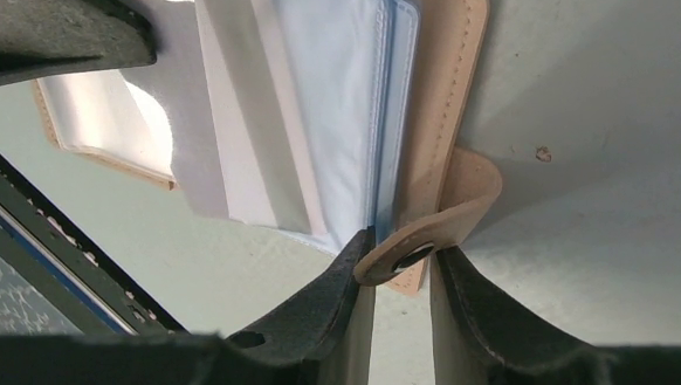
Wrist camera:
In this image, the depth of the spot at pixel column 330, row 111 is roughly 129 millimeters.
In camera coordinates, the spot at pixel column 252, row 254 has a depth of 214 millimeters.
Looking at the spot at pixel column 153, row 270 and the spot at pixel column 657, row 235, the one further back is the spot at pixel column 153, row 270.
